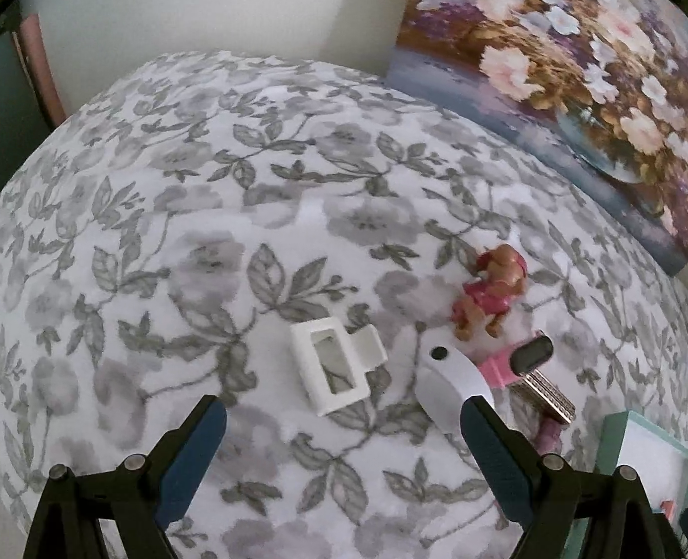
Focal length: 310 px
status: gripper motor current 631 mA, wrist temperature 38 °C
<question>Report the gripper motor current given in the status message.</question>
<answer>631 mA</answer>
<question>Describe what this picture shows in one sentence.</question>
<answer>A two-fingered gripper reaches over a grey and white floral cloth holding a small reddish-brown figurine, a white rectangular frame-like piece and a few other small items, with a painting of flowers behind them.</answer>
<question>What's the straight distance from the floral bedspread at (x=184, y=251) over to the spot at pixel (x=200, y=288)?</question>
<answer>1.5 inches</answer>
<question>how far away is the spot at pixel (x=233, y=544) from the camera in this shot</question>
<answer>4.9 inches</answer>
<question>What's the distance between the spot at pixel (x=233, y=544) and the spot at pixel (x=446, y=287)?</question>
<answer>9.4 inches</answer>
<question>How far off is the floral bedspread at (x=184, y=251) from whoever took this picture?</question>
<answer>8.5 inches</answer>
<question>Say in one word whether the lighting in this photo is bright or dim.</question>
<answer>Dim</answer>
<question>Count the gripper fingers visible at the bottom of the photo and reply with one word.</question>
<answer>Two</answer>
